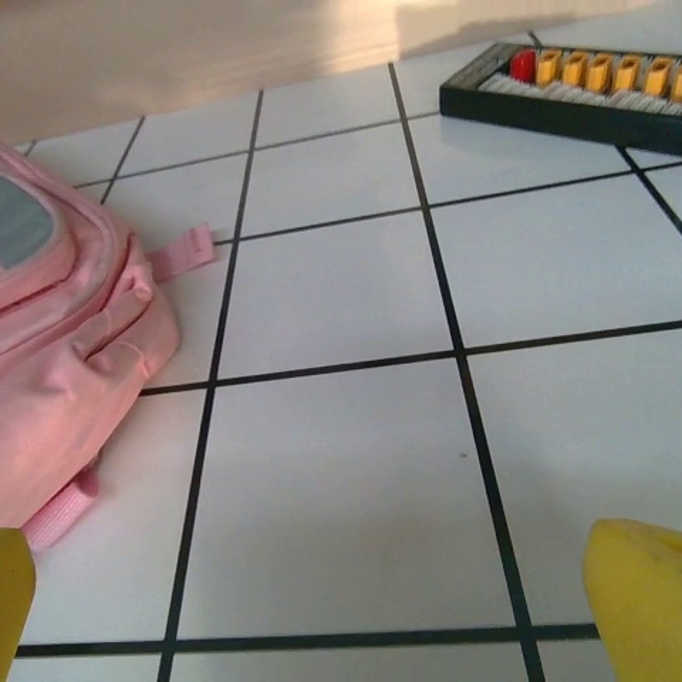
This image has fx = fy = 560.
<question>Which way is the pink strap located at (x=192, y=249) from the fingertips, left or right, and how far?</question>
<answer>5.4cm to the left</answer>
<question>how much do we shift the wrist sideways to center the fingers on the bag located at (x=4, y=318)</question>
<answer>11.1cm to the left</answer>
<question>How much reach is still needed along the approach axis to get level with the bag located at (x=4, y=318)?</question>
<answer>12.5cm</answer>
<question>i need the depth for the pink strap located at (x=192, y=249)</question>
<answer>29.0cm</answer>
